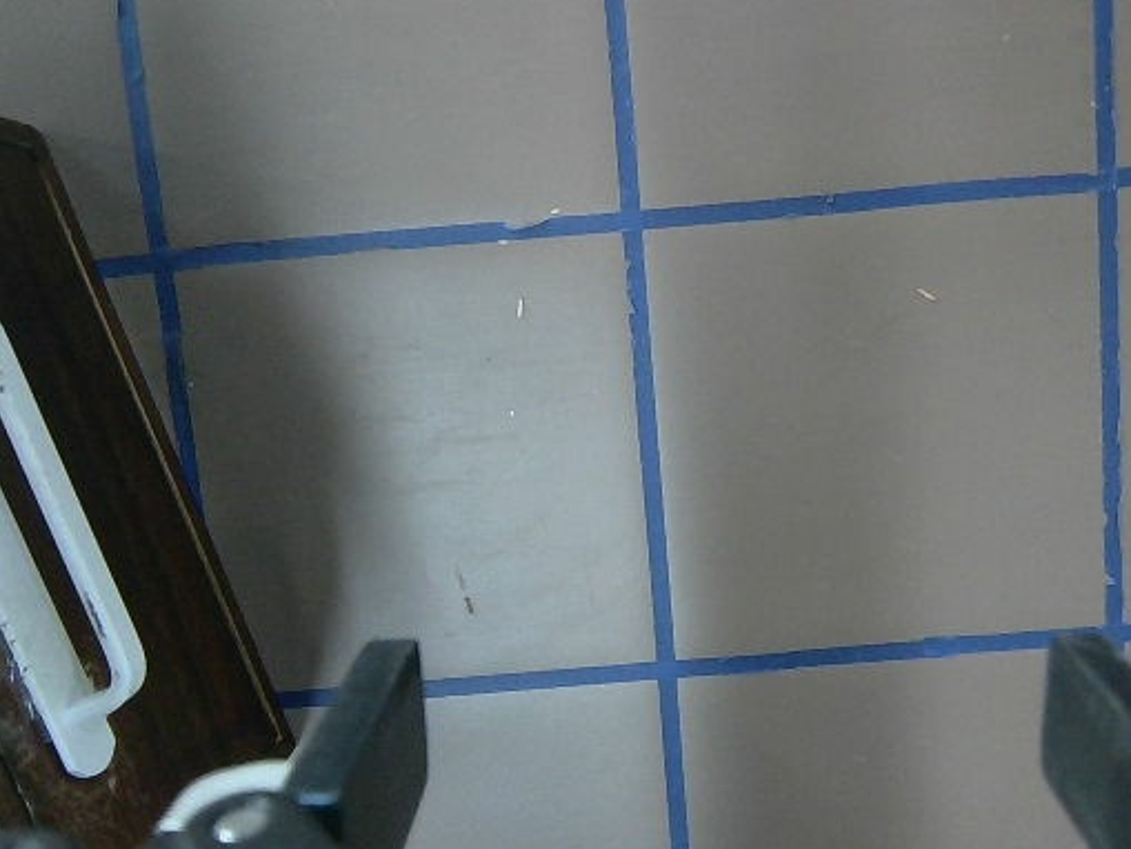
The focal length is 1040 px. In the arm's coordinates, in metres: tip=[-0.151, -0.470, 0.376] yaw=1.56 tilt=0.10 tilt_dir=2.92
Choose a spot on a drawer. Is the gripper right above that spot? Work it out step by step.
Drawer: pixel (87, 454)
Where the gripper would land: (683, 401)
Offset right in the image ≈ -0.266 m
Offset up in the image ≈ -0.012 m
Image right, in the arm's axes = (cos(yaw), sin(yaw)) = (cos(1.56), sin(1.56)) = (0.011, 1.000)
Image up, in the arm's axes = (-sin(yaw), cos(yaw)) = (-1.000, 0.011)
Move = offset right · image right + offset up · image up = -0.266 · (0.011, 1.000) + (-0.012) · (-1.000, 0.011) = (0.009, -0.266) m
Goal = tip + move = (-0.151, -0.470) + (0.009, -0.266) = (-0.142, -0.736) m
Length of the move = √(0.009² + (-0.266)²) = 0.266 m
Lined up (within 0.02 m)? 0.266 ≥ 0.02, so no
